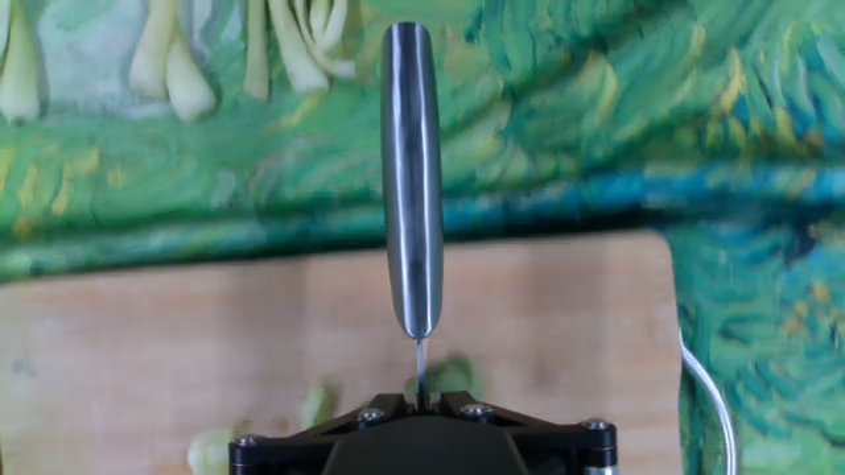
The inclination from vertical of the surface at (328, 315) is 88 deg.
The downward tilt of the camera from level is 88 deg.
